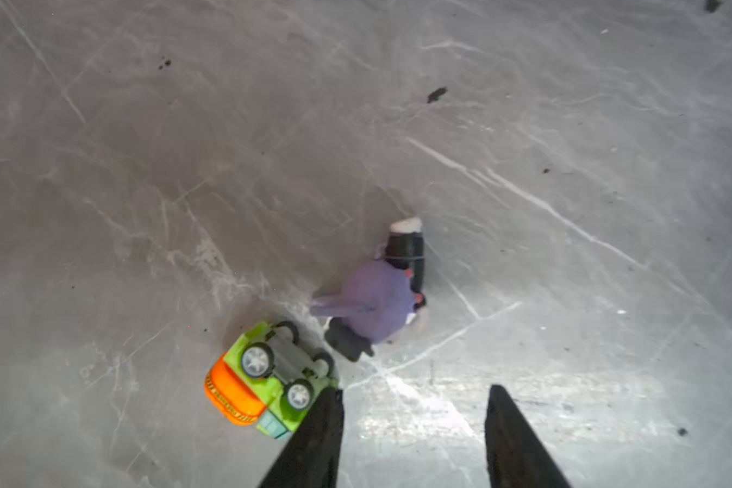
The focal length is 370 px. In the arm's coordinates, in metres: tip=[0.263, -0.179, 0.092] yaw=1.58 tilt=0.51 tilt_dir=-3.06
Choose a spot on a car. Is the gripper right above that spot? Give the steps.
Car: pixel (264, 383)
Going straight down, the gripper lands at: (416, 321)
Error right in the picture ~ -0.062 m
Error up in the picture ~ -0.018 m
Picture right, in the arm's axes = (cos(yaw), sin(yaw)) = (cos(1.58), sin(1.58)) = (-0.009, 1.000)
Picture up, in the arm's axes = (-sin(yaw), cos(yaw)) = (-1.000, -0.009)
Move = error right * picture right + error up * picture up = -0.062 * (-0.009, 1.000) + (-0.018) * (-1.000, -0.009) = (0.019, -0.062) m
Target = tip + move = (0.263, -0.179) + (0.019, -0.062) = (0.282, -0.241) m
Distance to move = sqrt(0.019**2 + (-0.062)**2) = 0.065 m
Lined up (within 0.02 m)? 0.065 >= 0.02, so no
